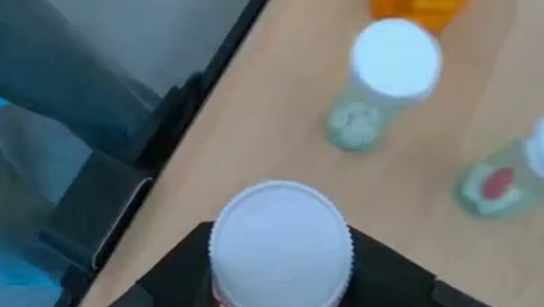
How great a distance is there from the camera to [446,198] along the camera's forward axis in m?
0.20

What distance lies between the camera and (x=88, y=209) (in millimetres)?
177

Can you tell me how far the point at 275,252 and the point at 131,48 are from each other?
109.5 cm

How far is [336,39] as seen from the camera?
21.7 centimetres

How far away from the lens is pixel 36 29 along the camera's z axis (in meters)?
0.54

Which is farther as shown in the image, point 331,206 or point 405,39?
point 405,39

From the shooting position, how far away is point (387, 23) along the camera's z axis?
147 millimetres

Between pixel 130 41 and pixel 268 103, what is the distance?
0.98 metres

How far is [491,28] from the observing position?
0.22m

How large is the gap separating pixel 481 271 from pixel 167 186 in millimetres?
130

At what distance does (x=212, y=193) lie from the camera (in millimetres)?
191

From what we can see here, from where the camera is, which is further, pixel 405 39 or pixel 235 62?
pixel 235 62

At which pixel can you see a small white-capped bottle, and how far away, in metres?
[279, 254], 0.083 metres

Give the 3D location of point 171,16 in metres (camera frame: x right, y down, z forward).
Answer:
(-0.245, -0.332, 1.120)

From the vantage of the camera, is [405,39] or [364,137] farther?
[364,137]

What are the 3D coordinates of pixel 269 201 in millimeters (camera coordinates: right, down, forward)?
(-1, 9, 86)

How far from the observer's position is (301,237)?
8.5 cm

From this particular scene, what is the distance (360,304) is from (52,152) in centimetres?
100.9
